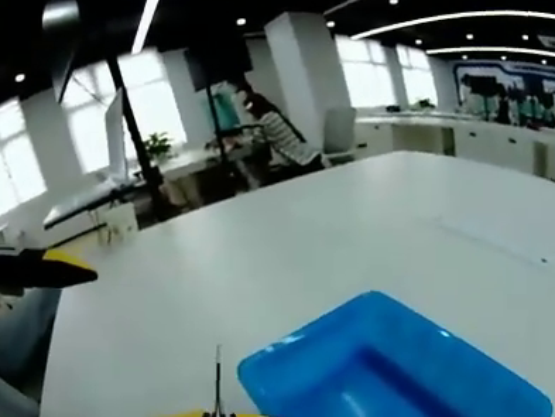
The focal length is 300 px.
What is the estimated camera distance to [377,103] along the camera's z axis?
5.354 m

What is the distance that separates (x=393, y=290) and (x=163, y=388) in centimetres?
24.7

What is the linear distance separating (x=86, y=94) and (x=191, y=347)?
4361mm

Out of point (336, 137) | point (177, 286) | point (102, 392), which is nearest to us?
point (102, 392)

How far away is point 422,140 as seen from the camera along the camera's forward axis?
303.4 cm

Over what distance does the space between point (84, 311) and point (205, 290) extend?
0.186 metres

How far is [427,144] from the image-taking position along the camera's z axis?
3.081m

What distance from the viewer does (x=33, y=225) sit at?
3158 millimetres

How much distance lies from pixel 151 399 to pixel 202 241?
13.53 inches

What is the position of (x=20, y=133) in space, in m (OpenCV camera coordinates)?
(-3.388, -1.279, 2.904)

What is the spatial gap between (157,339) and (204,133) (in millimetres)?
4331

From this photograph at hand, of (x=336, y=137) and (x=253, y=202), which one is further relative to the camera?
(x=336, y=137)

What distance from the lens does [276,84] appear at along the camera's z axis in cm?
455.2

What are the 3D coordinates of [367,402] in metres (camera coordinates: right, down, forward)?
(0.070, 0.127, 0.169)

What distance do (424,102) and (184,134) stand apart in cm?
412.7

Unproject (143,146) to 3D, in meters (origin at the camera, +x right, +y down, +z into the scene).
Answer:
(-0.382, -0.197, 0.806)

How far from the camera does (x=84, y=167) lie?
11.424 feet

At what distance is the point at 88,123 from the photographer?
3.429 m

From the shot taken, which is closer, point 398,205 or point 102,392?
point 102,392

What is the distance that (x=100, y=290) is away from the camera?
394mm

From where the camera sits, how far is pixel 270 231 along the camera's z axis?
50.5 cm

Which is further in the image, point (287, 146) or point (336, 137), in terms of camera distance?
point (336, 137)

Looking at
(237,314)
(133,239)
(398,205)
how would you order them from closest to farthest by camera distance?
(237,314), (398,205), (133,239)
